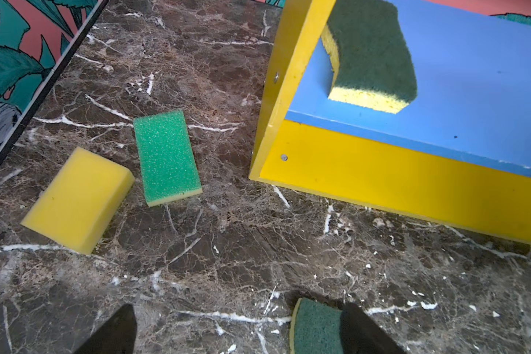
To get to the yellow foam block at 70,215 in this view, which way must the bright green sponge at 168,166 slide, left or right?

left

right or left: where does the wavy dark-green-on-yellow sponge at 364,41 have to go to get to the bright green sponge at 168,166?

left

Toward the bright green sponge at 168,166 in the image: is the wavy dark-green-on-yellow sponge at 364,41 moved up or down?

down

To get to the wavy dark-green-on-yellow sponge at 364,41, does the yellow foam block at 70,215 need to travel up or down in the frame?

up

